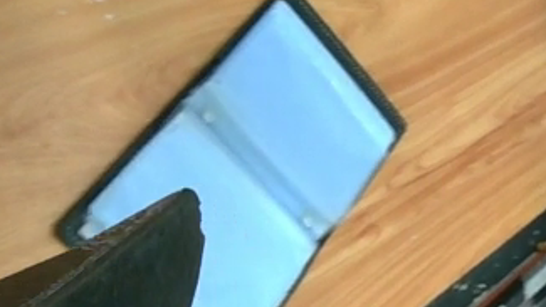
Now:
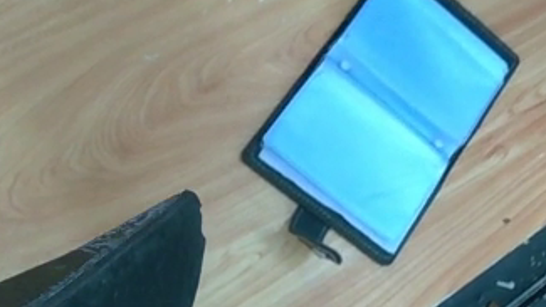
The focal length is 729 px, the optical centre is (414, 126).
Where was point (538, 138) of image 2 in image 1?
[413, 216]
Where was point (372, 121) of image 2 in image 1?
[233, 191]
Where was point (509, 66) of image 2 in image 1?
[395, 132]
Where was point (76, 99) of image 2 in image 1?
out of view
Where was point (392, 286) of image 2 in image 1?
out of view
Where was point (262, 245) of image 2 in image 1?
out of view
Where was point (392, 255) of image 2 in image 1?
out of view
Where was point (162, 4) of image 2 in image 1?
out of view
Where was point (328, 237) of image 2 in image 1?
out of view
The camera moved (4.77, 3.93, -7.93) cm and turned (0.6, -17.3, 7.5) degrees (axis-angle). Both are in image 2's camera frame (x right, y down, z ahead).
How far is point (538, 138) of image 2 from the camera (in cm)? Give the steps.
In image 1: (413, 216)
Lens distortion: small
Corrected for the turn = (413, 216) rotated by (-0.6, 17.3, -7.5) degrees = (653, 213)
Shift in x = 653 - 538 = 115 px
Pixels from centre = 653 - 414 = 239 px
Depth = (focal length × move right - pixels from centre × move ahead) / shift = (729 × 4.77 - 239 × (-7.93)) / 115 = (3477.33 - (-1895.27)) / 115 = 5372.6 / 115 = 46.7 cm
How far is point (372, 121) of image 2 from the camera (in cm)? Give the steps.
In image 1: (233, 191)
Lens distortion: small
Corrected for the turn = (233, 191) rotated by (-0.6, 17.3, -7.5) degrees = (466, 205)
Shift in x = 466 - 372 = 94 px
Pixels from centre = 466 - 414 = 52 px
Depth = (focal length × move right - pixels from centre × move ahead) / shift = (729 × 4.77 - 52 × (-7.93)) / 94 = (3477.33 - (-412.36)) / 94 = 3889.69 / 94 = 41.4 cm
